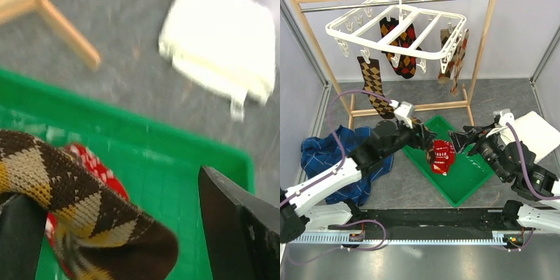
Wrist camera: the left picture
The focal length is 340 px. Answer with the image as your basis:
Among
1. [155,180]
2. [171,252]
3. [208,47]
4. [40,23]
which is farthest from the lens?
[208,47]

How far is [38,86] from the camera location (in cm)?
38.2

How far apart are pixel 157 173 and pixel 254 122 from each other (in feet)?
0.738

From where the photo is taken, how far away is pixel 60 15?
0.490m

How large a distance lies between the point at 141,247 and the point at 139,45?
0.467 metres

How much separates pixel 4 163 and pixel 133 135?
0.333 m

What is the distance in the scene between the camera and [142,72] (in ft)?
1.765

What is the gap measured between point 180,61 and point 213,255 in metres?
0.473

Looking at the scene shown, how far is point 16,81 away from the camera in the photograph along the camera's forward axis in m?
0.375

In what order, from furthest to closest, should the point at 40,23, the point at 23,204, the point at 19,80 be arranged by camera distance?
the point at 40,23
the point at 19,80
the point at 23,204

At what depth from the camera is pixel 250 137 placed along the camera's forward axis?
0.570m

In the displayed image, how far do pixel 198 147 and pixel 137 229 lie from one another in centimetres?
33.3

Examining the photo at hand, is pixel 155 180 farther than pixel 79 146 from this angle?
Yes

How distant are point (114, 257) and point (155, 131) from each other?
29.3 cm

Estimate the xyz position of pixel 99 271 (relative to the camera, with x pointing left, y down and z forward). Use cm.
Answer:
(1.8, 5.7, 14.8)

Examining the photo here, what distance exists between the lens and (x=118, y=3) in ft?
1.920

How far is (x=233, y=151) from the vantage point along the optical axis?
455mm

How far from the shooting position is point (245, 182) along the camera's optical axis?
0.449 m

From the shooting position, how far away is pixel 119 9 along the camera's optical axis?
1.905 ft

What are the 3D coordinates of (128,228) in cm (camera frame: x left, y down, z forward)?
(0.4, 3.2, 12.4)

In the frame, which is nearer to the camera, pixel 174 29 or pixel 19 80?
pixel 19 80

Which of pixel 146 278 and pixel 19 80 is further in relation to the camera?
pixel 19 80

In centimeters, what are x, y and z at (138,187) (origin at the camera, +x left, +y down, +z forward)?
(0.3, 6.1, 44.3)
